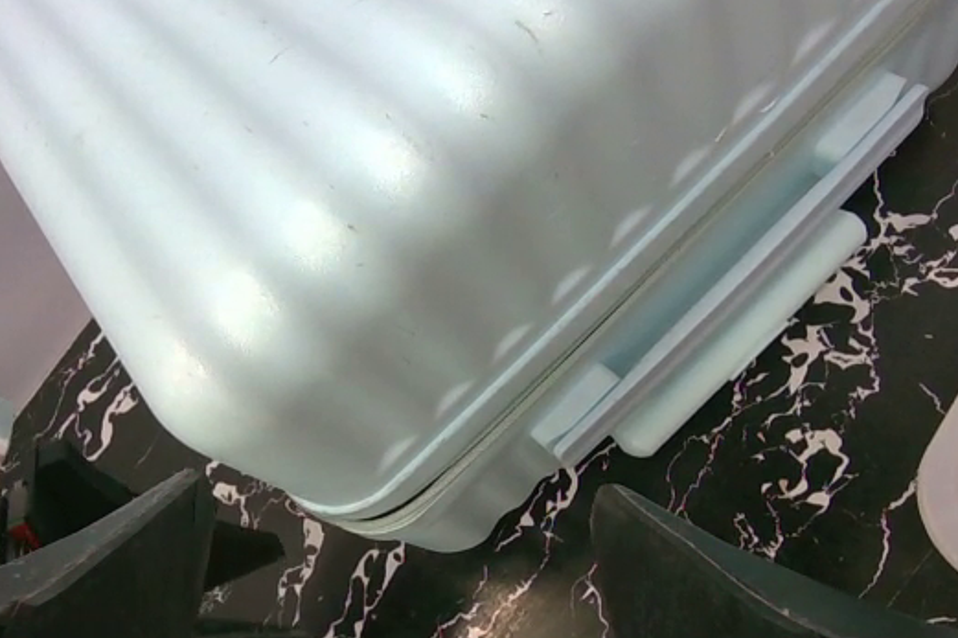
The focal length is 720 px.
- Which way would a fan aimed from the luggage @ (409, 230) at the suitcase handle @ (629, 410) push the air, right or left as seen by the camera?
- Right.
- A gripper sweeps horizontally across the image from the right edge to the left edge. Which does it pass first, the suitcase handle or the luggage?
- The suitcase handle.
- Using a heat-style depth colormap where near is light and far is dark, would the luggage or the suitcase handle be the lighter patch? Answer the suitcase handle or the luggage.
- The luggage.
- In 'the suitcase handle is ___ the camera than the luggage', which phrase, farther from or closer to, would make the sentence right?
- Farther from.
